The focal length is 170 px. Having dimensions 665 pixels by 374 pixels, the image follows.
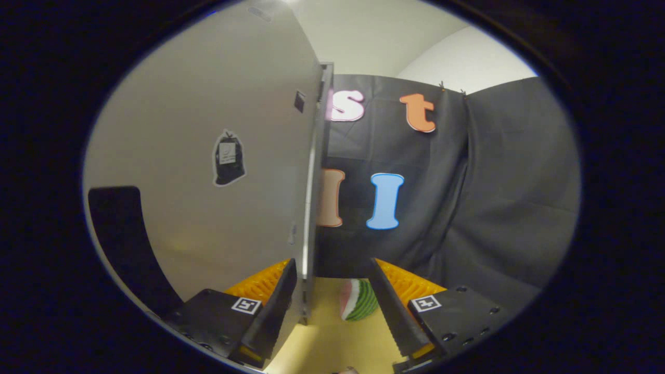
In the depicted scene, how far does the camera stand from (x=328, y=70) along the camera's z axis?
11.04 inches

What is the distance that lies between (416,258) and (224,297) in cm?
79.0

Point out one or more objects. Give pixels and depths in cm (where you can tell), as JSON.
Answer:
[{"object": "dark bag-shaped sticker", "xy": [229, 158]}, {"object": "shoe cabinet door", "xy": [207, 93]}, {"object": "watermelon-slice toy", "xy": [358, 300], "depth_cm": 45.1}]

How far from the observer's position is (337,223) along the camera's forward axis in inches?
27.80

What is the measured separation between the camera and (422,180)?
634 millimetres

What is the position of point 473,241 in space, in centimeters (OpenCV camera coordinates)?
(56.4, 24.1, 47.2)

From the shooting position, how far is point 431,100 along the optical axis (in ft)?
1.984

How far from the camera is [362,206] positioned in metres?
0.692

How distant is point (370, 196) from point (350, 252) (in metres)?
0.300

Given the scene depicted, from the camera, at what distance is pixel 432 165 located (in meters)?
0.619

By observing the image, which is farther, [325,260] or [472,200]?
[325,260]

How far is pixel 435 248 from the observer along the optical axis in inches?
24.28

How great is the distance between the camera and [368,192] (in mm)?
686

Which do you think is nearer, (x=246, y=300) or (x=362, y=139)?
(x=246, y=300)

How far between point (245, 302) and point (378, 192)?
65.5 cm

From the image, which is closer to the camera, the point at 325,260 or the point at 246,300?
the point at 246,300

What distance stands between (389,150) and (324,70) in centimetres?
46.9

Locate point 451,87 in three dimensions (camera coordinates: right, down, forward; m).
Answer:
(0.654, -0.653, 0.609)
